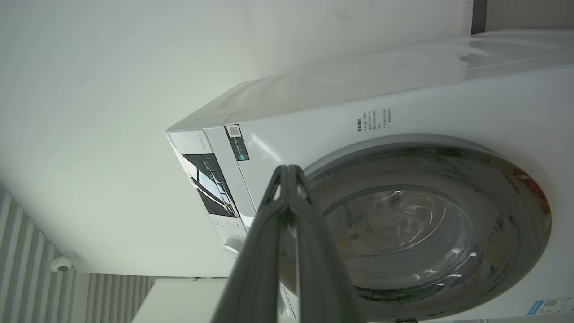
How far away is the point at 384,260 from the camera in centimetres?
53.4

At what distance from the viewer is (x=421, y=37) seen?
2.518 feet

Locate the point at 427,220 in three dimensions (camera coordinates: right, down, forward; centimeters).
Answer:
(30.7, 12.7, 46.9)

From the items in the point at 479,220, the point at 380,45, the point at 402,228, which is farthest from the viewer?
the point at 380,45

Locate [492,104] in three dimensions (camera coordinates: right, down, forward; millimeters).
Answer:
(288, -79, 295)

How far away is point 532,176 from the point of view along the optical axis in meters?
0.331

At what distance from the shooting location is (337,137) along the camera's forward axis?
346 mm

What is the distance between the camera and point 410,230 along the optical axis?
489mm

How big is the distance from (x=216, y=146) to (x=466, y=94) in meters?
0.381

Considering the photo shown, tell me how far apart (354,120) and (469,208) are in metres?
0.259

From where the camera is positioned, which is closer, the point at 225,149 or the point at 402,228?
the point at 225,149

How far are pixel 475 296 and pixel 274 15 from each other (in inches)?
38.76

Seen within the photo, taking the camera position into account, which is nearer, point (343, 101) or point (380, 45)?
point (343, 101)

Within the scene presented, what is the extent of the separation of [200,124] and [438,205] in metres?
0.488

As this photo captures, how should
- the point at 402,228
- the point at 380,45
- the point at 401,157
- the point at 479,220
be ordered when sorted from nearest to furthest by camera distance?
1. the point at 401,157
2. the point at 479,220
3. the point at 402,228
4. the point at 380,45

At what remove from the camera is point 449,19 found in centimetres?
73.0

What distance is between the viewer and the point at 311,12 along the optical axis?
77.3 centimetres

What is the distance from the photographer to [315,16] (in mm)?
779

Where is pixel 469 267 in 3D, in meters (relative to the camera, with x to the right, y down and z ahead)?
(0.379, 0.218, 0.437)

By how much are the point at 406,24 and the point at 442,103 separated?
2.085ft

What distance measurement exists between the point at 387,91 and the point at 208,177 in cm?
33.5

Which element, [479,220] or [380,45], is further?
[380,45]

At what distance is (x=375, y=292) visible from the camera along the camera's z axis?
52.7cm
